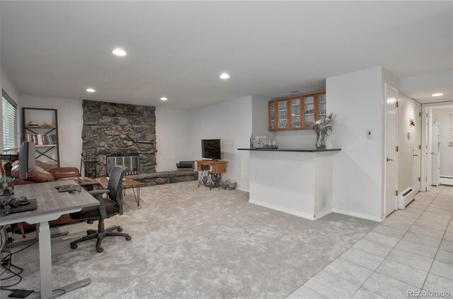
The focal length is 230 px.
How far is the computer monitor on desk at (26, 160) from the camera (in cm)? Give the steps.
Opposite edges: (26, 141), (26, 179)
Physical size ≈ 32.4 cm
Apparent size = 179 − 141 = 38 px
Depth = focal length × physical size ÷ apparent size = 230 × 32.4 ÷ 38 = 196.1 cm
